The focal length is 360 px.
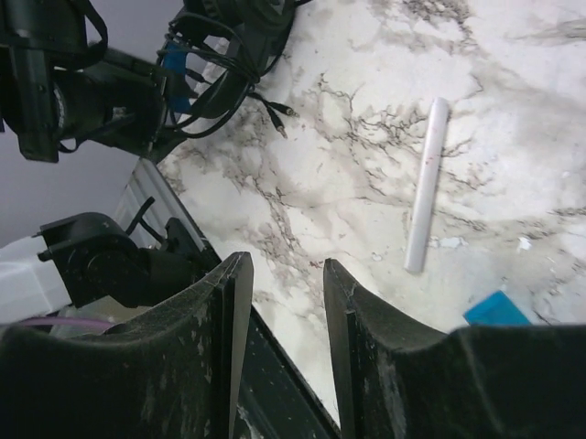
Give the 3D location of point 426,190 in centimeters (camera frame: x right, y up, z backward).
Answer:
(8.9, 2.2, -24.5)

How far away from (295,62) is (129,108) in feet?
0.577

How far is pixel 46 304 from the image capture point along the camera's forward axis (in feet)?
0.984

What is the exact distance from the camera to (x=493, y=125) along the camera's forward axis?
0.754ft

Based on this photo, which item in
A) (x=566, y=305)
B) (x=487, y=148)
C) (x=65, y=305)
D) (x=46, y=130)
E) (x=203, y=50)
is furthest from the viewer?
(x=203, y=50)

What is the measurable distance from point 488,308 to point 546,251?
45mm

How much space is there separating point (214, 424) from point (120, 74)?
30.0cm

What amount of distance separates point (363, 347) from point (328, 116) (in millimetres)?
291

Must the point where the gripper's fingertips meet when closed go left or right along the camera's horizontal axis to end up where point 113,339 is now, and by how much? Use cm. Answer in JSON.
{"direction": "left", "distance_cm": 2.9}

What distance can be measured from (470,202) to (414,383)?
209 millimetres

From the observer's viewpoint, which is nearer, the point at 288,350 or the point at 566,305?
the point at 566,305

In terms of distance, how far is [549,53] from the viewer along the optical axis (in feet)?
0.711

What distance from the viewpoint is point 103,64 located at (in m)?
0.295

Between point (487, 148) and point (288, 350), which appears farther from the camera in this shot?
point (288, 350)

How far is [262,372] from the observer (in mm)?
316

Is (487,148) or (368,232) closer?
(487,148)

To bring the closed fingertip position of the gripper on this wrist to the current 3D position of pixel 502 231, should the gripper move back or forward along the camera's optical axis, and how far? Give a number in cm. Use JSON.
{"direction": "forward", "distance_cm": 6.4}

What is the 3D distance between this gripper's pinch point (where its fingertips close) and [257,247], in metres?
0.214

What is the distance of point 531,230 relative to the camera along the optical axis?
20.3 centimetres

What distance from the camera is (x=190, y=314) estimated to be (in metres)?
0.088

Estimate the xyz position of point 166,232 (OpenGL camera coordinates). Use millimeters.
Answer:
(-179, -15, -494)

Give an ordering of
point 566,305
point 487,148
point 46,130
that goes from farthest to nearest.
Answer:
point 46,130, point 487,148, point 566,305

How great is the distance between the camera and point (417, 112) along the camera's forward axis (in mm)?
271

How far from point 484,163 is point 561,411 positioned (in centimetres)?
23.0

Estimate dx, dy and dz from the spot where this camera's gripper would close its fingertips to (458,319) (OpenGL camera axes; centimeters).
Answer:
(10.6, -4.1, -7.0)

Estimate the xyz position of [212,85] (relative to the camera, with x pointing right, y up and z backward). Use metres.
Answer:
(-0.085, 0.140, -0.367)

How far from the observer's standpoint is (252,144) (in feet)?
1.328
